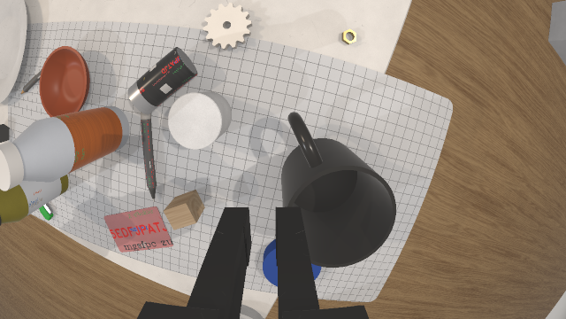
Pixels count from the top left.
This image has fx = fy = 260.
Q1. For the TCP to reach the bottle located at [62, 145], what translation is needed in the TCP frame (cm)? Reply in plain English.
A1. Roughly 14.9 cm to the left, 3.4 cm up and 3.6 cm forward.

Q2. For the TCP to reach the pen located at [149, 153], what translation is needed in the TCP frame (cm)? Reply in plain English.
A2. Roughly 12.3 cm to the left, 0.3 cm up and 13.0 cm forward.

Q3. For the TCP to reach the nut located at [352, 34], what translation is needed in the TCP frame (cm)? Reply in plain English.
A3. Roughly 7.9 cm to the right, 11.7 cm up and 13.8 cm forward.

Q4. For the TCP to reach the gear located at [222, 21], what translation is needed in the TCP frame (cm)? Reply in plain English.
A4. Roughly 4.2 cm to the left, 12.6 cm up and 13.0 cm forward.

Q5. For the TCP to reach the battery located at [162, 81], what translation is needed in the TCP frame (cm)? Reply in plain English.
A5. Roughly 9.2 cm to the left, 7.3 cm up and 10.8 cm forward.

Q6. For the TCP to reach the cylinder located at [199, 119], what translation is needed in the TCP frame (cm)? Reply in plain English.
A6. Roughly 5.4 cm to the left, 4.0 cm up and 9.1 cm forward.

